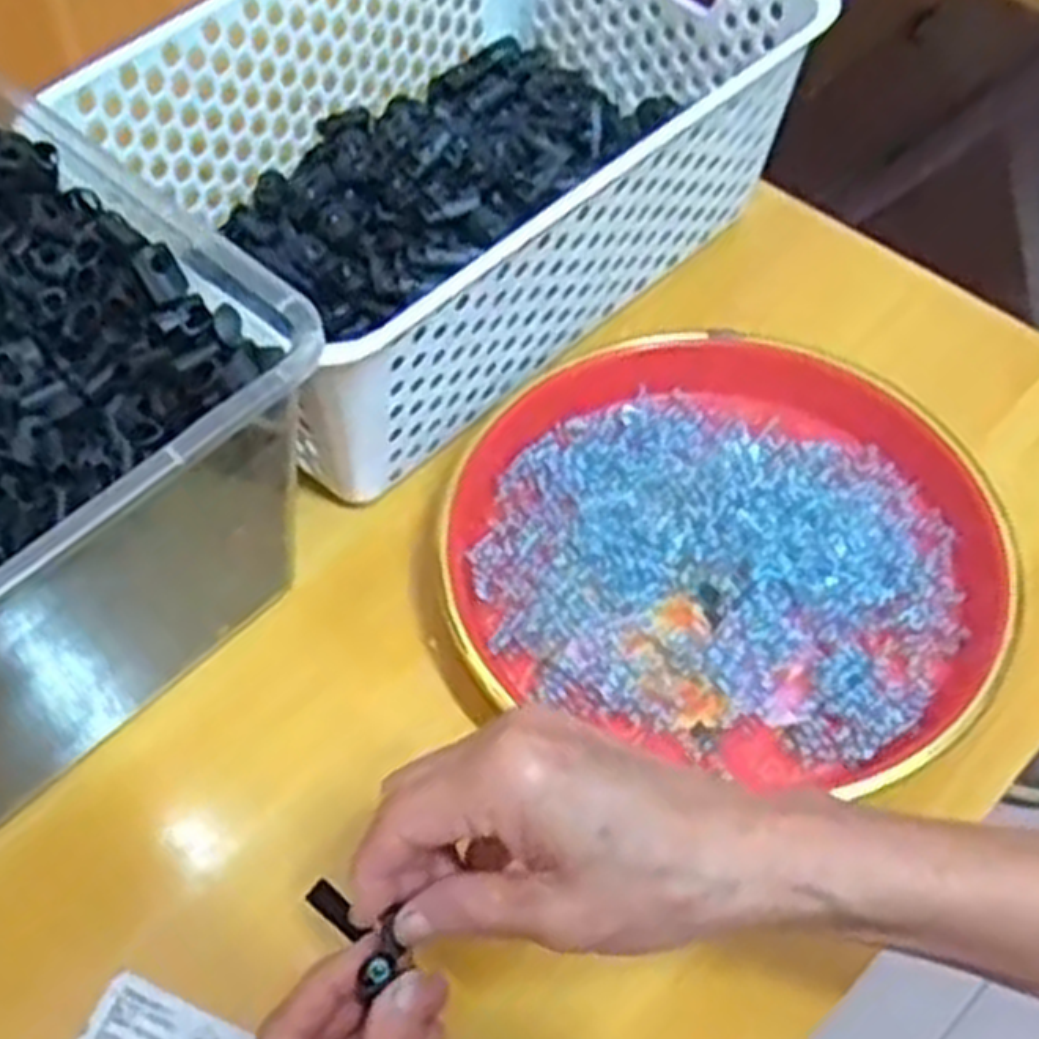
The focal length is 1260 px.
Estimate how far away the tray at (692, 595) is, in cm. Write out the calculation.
Edges: (436, 556), (1016, 556)
Physical size ≈ 23.6 cm
Size in the image = 1016 - 436 = 580 px
Depth = focal length · physical size / size in the image = 1260 · 23.6 / 580 = 51.3 cm
